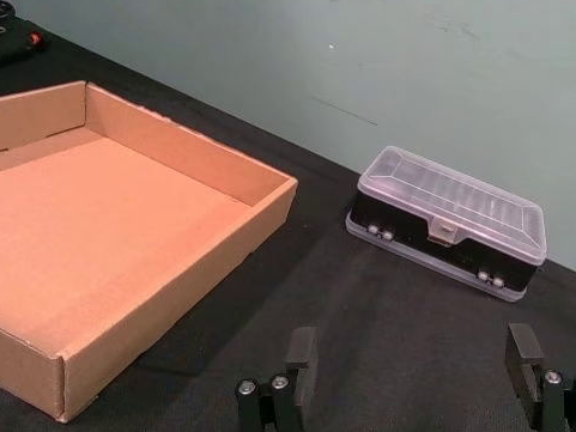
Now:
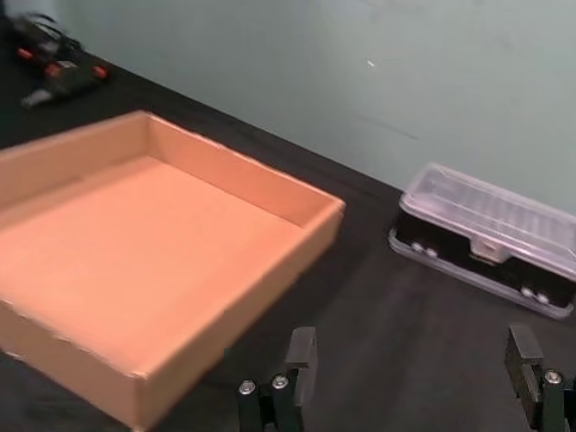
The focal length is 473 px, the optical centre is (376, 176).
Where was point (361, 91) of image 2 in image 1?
[319, 74]
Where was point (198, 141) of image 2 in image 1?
[141, 114]
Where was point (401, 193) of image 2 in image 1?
[358, 175]
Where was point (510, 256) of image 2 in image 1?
[467, 239]
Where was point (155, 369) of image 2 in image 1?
[83, 350]
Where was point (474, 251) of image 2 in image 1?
[431, 234]
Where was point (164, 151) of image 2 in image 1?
[104, 123]
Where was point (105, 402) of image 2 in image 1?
[23, 389]
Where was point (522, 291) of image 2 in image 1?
[478, 274]
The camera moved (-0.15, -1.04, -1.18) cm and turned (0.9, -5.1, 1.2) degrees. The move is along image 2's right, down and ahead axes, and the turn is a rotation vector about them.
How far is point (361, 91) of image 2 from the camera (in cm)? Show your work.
Same point in image 1: (319, 74)
Lens distortion: small
With the camera's turn undone = (319, 74) rotated by (-0.9, 5.1, -1.2) degrees = (359, 83)
Parallax in y = 83 - 91 = -8 px, too small to triangulate
Estimated depth ≈ 77.5 cm
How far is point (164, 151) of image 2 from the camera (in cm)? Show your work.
Same point in image 1: (104, 123)
Lens distortion: small
With the camera's turn undone = (104, 123) rotated by (-0.9, 5.1, -1.2) degrees = (157, 138)
Parallax in y = 138 - 151 = -13 px
Pixels from centre = 138 - 176 = -38 px
Depth = (focal length · move down - pixels from centre · move ahead) / parallax = (473 · (-1.04) - (-38) · (-1.18)) / (-13) = (-491.92 - 44.84) / (-13) = -536.76 / (-13) = 41.3 cm
